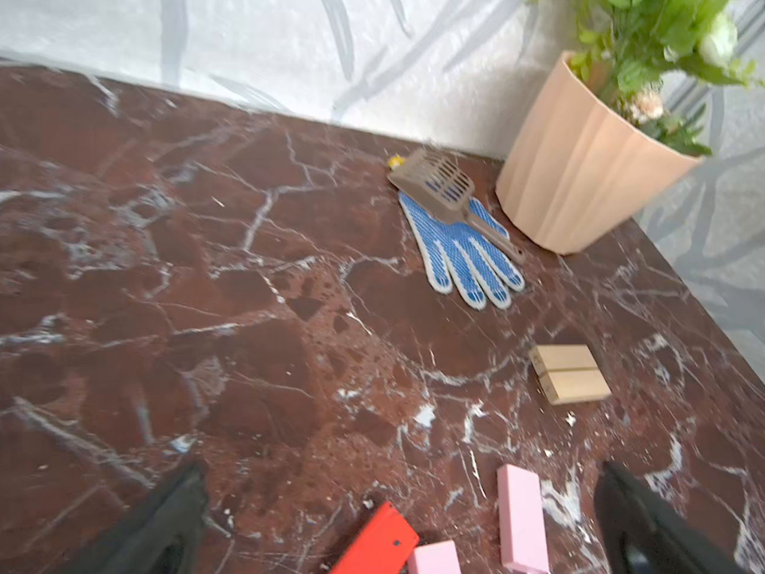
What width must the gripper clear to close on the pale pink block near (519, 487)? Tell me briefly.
The physical width of the pale pink block near (519, 487) comes out to 3.3 centimetres.
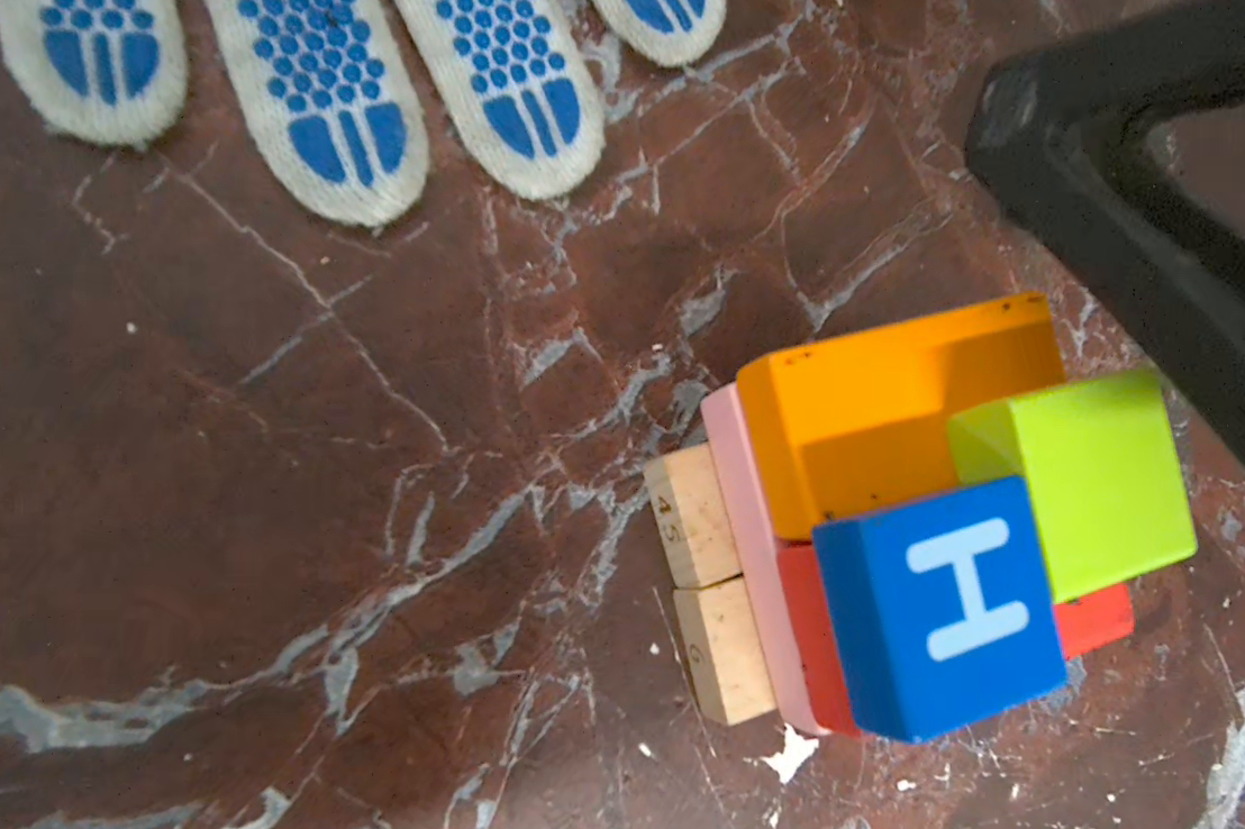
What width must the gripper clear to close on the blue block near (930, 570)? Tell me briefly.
The physical width of the blue block near (930, 570) comes out to 3.3 centimetres.
